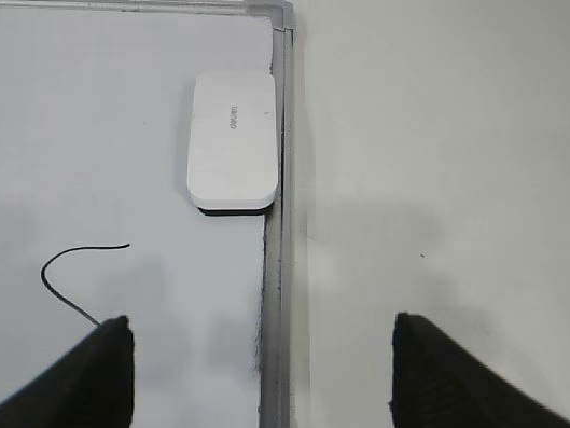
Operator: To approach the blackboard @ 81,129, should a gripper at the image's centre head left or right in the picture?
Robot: left
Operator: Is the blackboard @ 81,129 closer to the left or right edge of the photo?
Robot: left
